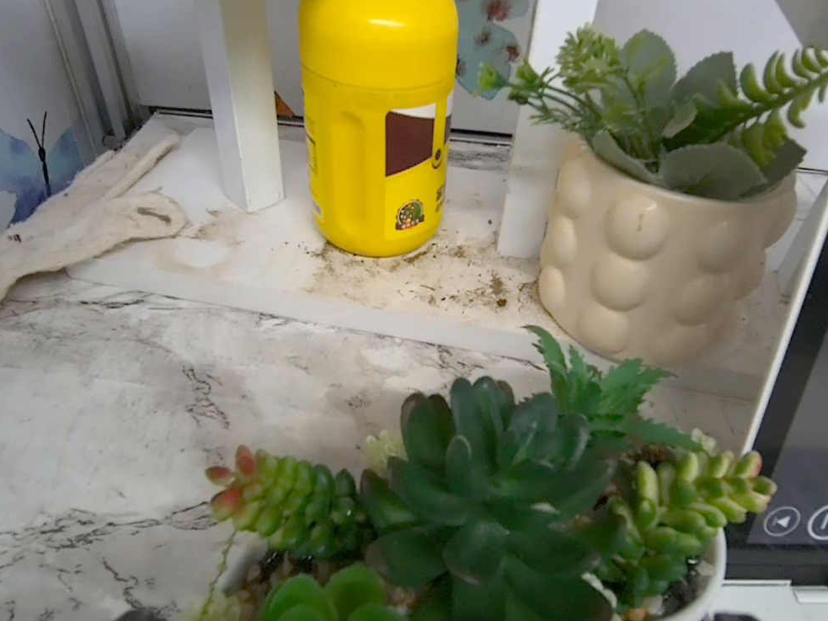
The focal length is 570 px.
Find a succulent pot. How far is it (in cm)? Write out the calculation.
Pixel: (649, 257)
Edge pixels: (546, 238), (760, 279)
Size in the image = √((760 - 546)² + (279 - 238)²) = 218 px
Physical size ≈ 9.0 cm
Distance = focal length · physical size / size in the image = 570 · 9.0 / 218 = 23.5 cm
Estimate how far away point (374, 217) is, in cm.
29.3
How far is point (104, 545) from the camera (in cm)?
20.3
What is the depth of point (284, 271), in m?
0.304
